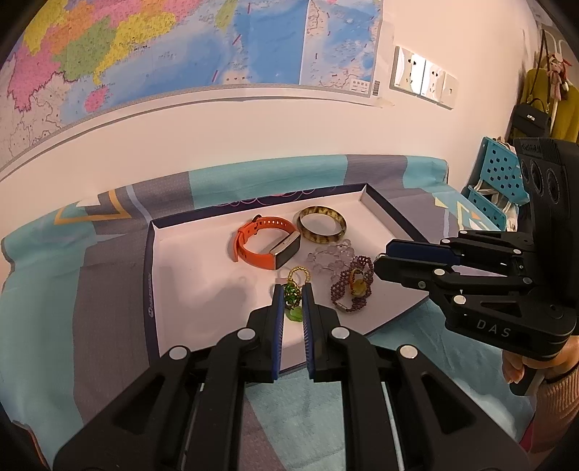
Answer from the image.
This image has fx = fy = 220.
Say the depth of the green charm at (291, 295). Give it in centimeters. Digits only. 12.9
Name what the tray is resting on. A striped cloth
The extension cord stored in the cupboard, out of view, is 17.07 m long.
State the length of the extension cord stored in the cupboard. 17.07 m
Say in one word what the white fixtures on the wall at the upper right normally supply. Electricity
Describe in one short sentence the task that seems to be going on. A gripper is being used to handle jewellery in a tray.
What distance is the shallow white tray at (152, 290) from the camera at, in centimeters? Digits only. 16.6
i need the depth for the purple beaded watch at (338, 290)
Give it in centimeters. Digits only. 20.5
